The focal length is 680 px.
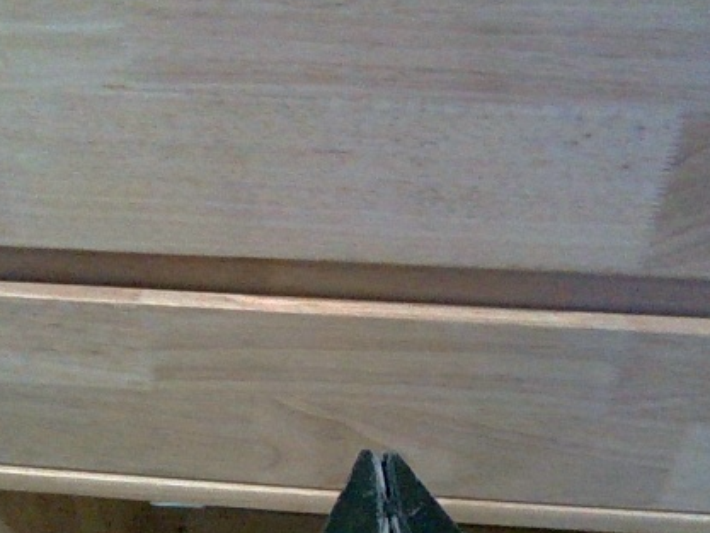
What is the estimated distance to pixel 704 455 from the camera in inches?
15.51

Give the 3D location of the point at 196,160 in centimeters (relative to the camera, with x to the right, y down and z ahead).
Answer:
(-7.5, -4.9, 32.3)

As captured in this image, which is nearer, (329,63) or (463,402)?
(329,63)

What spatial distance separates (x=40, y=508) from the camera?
0.535 m

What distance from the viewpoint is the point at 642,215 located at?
328mm

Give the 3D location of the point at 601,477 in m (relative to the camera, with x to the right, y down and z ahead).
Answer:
(0.148, 0.126, 0.404)

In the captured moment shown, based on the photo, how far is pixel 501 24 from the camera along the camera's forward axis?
11.52 inches

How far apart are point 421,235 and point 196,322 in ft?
0.422

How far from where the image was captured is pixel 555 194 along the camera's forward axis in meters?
0.325

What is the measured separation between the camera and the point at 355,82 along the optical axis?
1.000ft

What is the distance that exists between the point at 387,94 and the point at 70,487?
0.319 meters

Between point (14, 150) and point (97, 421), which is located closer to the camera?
point (14, 150)

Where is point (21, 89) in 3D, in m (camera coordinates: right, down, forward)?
(-0.153, -0.081, 0.311)

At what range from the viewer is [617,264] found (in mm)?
341

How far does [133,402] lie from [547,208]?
254mm

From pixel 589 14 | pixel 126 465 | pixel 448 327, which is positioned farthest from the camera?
pixel 126 465

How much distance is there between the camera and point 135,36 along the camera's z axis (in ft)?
0.981

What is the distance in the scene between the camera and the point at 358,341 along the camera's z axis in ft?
1.196

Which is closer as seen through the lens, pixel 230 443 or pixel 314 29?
pixel 314 29

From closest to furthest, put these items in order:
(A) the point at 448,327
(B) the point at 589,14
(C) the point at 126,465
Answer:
(B) the point at 589,14
(A) the point at 448,327
(C) the point at 126,465

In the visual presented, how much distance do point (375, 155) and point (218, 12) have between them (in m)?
0.091

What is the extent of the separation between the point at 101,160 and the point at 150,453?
0.188 m

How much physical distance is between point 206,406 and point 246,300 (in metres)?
0.074
